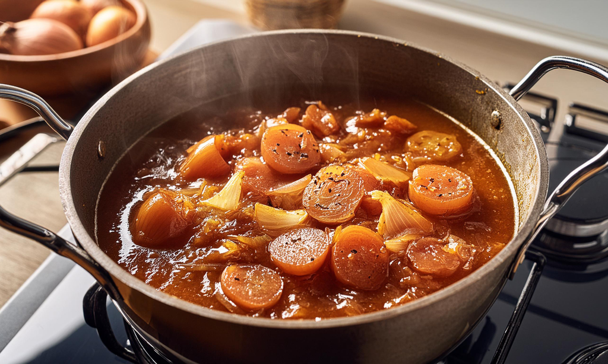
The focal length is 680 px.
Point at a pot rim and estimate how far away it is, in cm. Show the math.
Location: (300, 323)
Edge pixels: (66, 214), (544, 200)
Apparent span = √((544 - 66)² + (214 - 200)²) = 478 px
Real span ≈ 24.5 cm
Depth = focal length × real span / apparent span = 680 × 24.5 / 478 = 34.9 cm
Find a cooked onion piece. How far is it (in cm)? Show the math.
Location: (359, 258)
Edge pixels: (345, 227), (374, 289)
Apparent span = √((374 - 345)² + (289 - 227)²) = 68 px
Real span ≈ 4.0 cm
Depth = focal length × real span / apparent span = 680 × 4.0 / 68 = 40.0 cm
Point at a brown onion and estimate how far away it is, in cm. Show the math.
Location: (108, 25)
Edge pixels: (86, 38), (130, 12)
Apparent span = √((130 - 86)² + (38 - 12)²) = 51 px
Real span ≈ 5.2 cm
Depth = focal length × real span / apparent span = 680 × 5.2 / 51 = 69.3 cm
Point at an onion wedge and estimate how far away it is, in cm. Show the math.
Location: (398, 217)
Edge pixels: (371, 198), (430, 232)
Apparent span = √((430 - 371)² + (232 - 198)²) = 68 px
Real span ≈ 4.2 cm
Depth = focal length × real span / apparent span = 680 × 4.2 / 68 = 42.0 cm
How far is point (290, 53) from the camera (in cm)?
54.6
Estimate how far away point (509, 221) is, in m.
0.446
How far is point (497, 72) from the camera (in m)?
0.743
